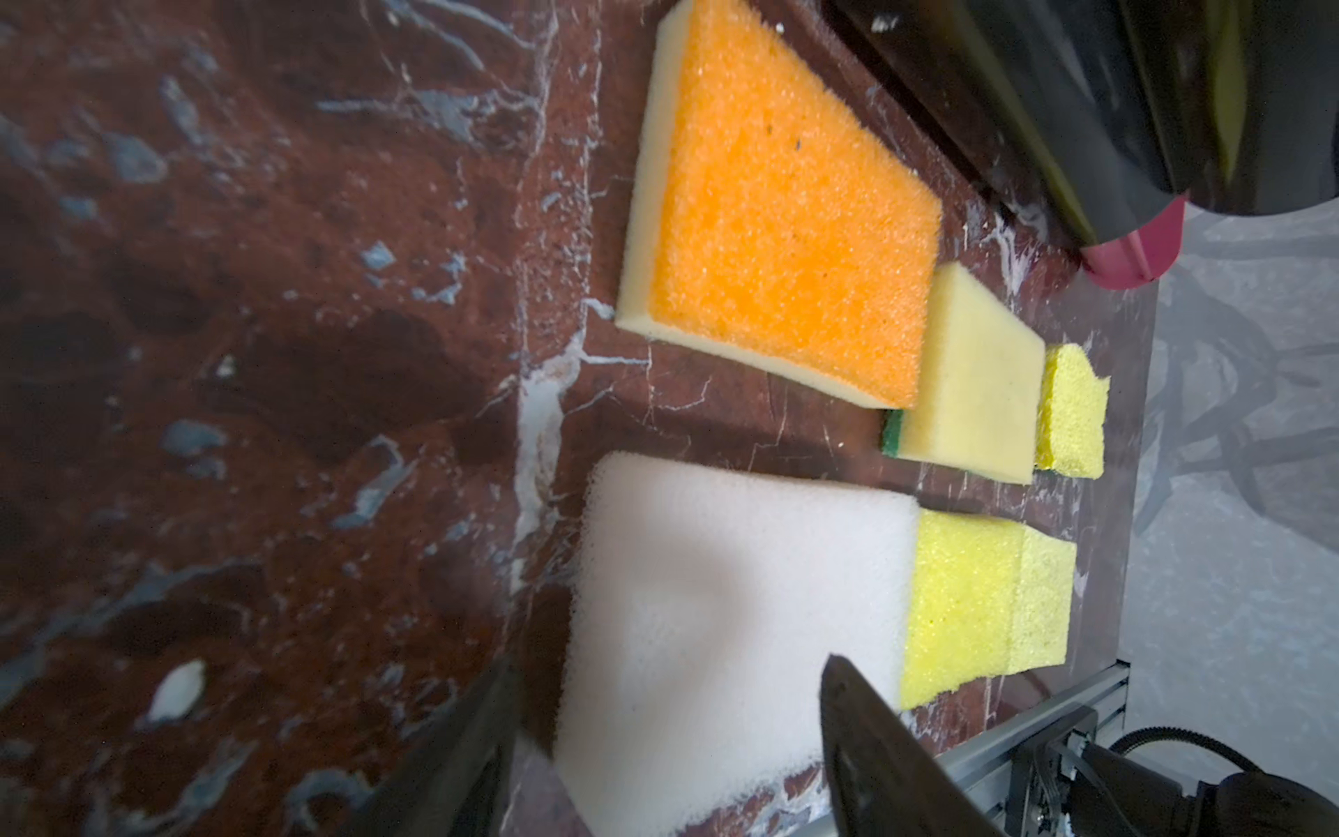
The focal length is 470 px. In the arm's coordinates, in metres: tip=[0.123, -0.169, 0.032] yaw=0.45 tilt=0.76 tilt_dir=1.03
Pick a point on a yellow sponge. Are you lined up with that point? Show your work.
Yellow sponge: at (963, 602)
Where the gripper would land, going straight down: (649, 667)
Error right in the image: about 0.168 m
Error up in the image: about -0.036 m, ignoring height (the point only appears above the landing spot because of the viewpoint)
Image right, in the arm's axes = (cos(yaw), sin(yaw)) = (cos(0.45), sin(0.45)) = (0.900, 0.435)
Image up, in the arm's axes = (-sin(yaw), cos(yaw)) = (-0.435, 0.900)
Move = error right * image right + error up * image up = 0.168 * (0.900, 0.435) + (-0.036) * (-0.435, 0.900) = (0.167, 0.041) m
New position = tip + move = (0.123, -0.169) + (0.167, 0.041) = (0.290, -0.128) m
Length of the move = sqrt(0.167^2 + 0.041^2) = 0.172 m
Lined up (within 0.02 m)? 0.172 >= 0.02, so no
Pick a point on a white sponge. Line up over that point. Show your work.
White sponge: at (724, 602)
Where the gripper would land, going straight down: (649, 667)
Error right in the image: about 0.021 m
Error up in the image: about 0.009 m
Image right, in the arm's axes = (cos(yaw), sin(yaw)) = (cos(0.45), sin(0.45)) = (0.900, 0.435)
Image up, in the arm's axes = (-sin(yaw), cos(yaw)) = (-0.435, 0.900)
Move = error right * image right + error up * image up = 0.021 * (0.900, 0.435) + 0.009 * (-0.435, 0.900) = (0.015, 0.017) m
New position = tip + move = (0.123, -0.169) + (0.015, 0.017) = (0.138, -0.152) m
Length of the move = sqrt(0.015^2 + 0.017^2) = 0.023 m
Lined up before moving (within 0.02 m)? 0.023 >= 0.02, so no
